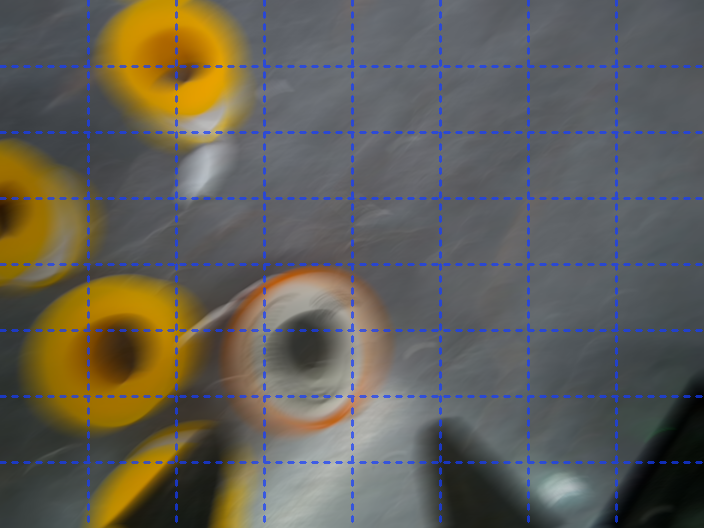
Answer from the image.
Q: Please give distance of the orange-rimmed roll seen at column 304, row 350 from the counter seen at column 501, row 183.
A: Around 16.2 cm.
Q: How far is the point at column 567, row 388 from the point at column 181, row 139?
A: Close to 27.1 cm.
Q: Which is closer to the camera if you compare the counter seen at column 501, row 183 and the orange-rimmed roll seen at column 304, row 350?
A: That's the orange-rimmed roll.
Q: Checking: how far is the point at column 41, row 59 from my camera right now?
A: The depth is 13.8 cm.
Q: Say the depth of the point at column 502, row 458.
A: The depth is 18.5 cm.
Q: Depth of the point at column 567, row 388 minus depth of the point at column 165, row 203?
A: The point at column 567, row 388 is farther by 5.3 cm.
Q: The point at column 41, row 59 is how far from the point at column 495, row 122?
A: Just about 26.3 cm.
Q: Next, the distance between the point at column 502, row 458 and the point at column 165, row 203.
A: Somewhere around 23.7 cm.
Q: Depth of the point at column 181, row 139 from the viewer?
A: Estimated at 15.2 cm.
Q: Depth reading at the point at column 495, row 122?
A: Somewhere near 20.7 cm.
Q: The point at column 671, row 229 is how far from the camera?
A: I'd estimate 23.7 cm.
